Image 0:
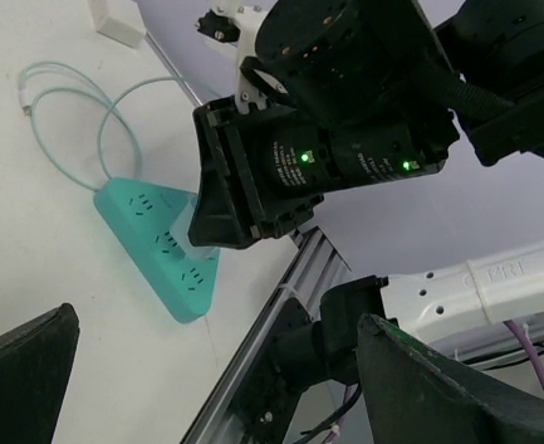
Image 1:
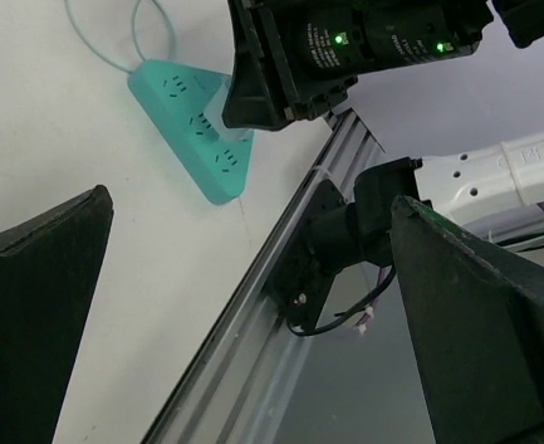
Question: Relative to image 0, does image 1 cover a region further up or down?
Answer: Down.

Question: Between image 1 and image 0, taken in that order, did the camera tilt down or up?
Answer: Up.

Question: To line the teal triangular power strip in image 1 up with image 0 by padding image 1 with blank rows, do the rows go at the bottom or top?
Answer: Top.

